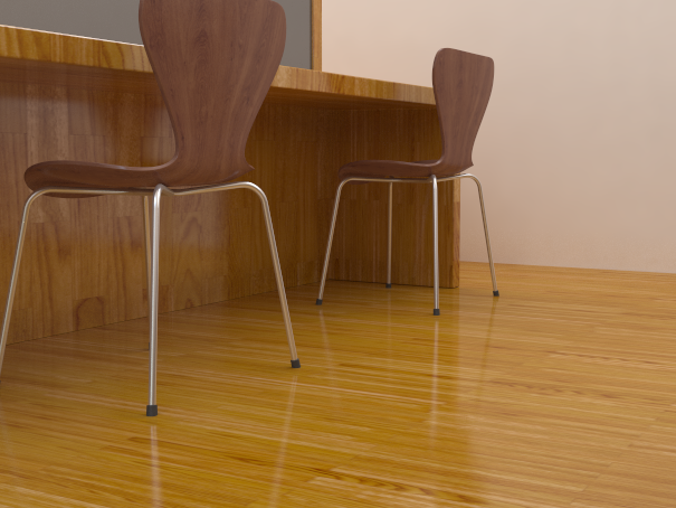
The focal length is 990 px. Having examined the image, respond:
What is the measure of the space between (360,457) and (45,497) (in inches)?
16.0

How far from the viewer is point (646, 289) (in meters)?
3.03

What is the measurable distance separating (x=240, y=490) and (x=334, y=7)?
10.3ft

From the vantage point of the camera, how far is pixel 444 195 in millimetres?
3045

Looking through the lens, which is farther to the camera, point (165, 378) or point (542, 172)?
point (542, 172)

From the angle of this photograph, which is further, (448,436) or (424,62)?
(424,62)

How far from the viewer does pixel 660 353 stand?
2.04m

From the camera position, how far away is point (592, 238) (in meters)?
3.59

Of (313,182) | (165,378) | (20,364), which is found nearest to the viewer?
(165,378)

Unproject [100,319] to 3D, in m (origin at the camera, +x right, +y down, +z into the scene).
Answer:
(-0.57, 0.16, 2.40)

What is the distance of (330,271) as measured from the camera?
3284mm

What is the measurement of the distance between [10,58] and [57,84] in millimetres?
574

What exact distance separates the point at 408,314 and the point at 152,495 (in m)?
1.41

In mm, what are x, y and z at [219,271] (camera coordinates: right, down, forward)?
(-329, 48, 2785)

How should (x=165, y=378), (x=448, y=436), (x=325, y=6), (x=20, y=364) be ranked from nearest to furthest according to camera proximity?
(x=448, y=436)
(x=165, y=378)
(x=20, y=364)
(x=325, y=6)

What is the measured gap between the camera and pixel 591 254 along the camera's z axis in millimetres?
3596

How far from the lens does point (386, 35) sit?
3959mm

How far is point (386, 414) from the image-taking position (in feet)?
5.14

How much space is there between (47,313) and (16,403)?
0.62 meters

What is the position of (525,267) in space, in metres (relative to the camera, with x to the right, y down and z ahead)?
(0.69, 0.05, 3.63)

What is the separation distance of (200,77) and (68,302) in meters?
0.87

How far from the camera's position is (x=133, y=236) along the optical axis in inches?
97.8

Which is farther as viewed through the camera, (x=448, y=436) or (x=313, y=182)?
(x=313, y=182)
